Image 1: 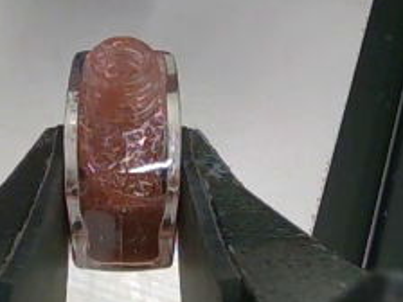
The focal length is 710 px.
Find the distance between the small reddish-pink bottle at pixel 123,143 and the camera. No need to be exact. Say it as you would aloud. twelve centimetres
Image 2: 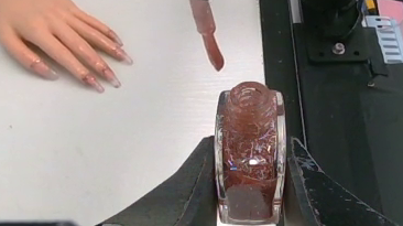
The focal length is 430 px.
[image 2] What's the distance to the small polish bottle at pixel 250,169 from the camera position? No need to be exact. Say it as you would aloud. twelve centimetres
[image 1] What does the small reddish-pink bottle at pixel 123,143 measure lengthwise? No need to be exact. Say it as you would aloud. five centimetres
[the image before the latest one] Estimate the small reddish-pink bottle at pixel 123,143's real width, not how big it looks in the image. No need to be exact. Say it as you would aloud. two centimetres
